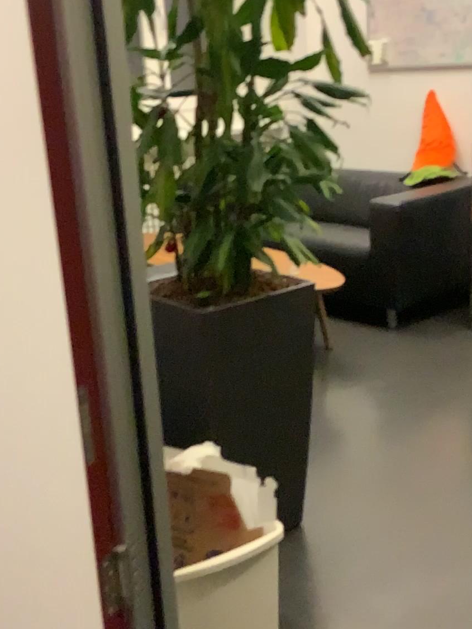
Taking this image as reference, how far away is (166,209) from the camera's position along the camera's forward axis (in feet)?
7.19

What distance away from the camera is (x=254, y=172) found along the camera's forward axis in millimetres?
2175

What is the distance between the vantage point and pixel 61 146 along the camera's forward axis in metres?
1.43

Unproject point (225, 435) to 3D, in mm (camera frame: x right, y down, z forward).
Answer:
(-29, 326, 2367)

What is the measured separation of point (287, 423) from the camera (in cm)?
248

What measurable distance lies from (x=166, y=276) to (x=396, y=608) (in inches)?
39.9

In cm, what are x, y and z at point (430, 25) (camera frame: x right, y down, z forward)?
(105, -156, 473)

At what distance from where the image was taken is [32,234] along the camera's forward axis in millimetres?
1467

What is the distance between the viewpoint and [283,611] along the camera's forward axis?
2.20 m

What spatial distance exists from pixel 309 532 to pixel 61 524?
1094 millimetres

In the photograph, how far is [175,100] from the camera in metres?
2.26

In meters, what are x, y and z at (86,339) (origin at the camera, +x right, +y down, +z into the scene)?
(-0.26, 0.04, 1.53)

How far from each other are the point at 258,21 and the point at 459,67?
2633 millimetres

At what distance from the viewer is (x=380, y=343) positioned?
13.6 feet

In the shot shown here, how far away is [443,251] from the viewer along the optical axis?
4455 mm
